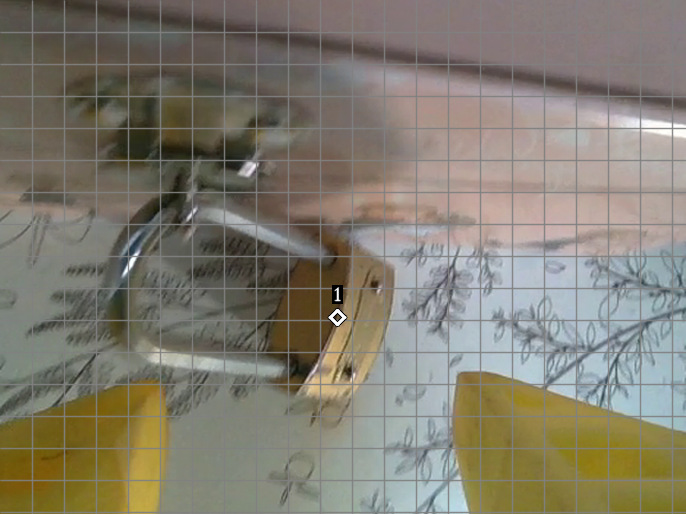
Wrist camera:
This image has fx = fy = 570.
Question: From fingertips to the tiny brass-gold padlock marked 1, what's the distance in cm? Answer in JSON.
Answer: {"estimate_cm": 1.8}

